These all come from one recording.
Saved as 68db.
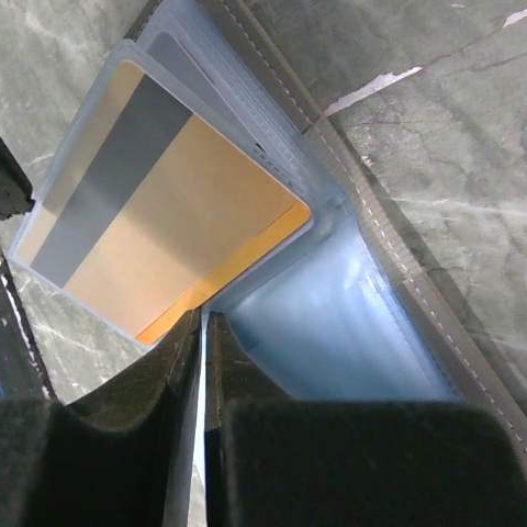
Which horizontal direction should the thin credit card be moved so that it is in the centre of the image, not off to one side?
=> right
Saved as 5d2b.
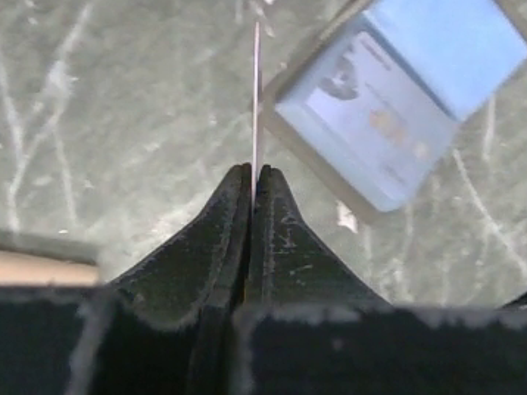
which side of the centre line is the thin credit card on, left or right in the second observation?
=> right
